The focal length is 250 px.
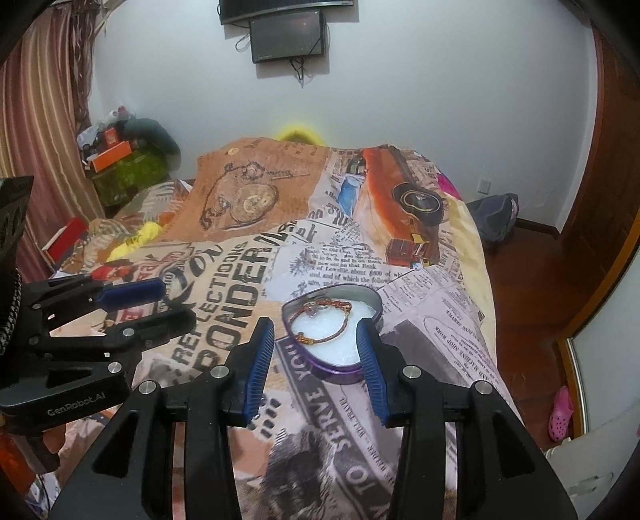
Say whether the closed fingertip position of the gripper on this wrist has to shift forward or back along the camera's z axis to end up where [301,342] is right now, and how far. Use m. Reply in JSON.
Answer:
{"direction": "forward", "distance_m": 0.088}

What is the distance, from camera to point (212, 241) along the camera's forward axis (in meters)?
0.53

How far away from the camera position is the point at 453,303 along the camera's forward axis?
25.7 centimetres

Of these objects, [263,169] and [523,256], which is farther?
[523,256]

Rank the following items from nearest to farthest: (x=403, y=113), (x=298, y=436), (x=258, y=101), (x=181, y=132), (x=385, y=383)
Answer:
(x=385, y=383)
(x=298, y=436)
(x=403, y=113)
(x=258, y=101)
(x=181, y=132)

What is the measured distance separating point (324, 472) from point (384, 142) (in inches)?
57.81

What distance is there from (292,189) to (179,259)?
306 mm

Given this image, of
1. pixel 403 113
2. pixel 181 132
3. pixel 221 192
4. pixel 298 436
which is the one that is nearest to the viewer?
pixel 298 436

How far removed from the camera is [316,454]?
152mm

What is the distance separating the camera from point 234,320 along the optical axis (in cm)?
27.1

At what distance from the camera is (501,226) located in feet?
3.46

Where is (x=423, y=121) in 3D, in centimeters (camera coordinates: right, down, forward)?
(62.5, -80.1, 110.4)

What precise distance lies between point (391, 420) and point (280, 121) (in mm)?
1509

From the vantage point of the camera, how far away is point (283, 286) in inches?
11.83

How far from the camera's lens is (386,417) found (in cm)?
6.1

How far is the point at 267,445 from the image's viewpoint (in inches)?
6.37

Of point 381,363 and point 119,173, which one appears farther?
point 119,173

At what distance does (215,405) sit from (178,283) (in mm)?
335

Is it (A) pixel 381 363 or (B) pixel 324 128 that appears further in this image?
(B) pixel 324 128

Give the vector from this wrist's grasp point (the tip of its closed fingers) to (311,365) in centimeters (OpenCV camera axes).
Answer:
(-0.1, 5.2, 7.8)

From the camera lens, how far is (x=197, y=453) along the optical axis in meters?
0.04

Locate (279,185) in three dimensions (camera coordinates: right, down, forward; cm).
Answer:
(-7.9, -20.0, 60.3)

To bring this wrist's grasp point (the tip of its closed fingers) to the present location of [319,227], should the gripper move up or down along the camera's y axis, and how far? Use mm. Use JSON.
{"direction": "up", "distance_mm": 106}

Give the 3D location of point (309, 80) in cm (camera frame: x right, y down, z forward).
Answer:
(-1.1, -100.0, 107.1)

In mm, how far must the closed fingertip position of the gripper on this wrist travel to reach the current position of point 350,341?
103

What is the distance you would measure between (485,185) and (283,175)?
139.5 cm

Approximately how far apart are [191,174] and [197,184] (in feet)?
3.76
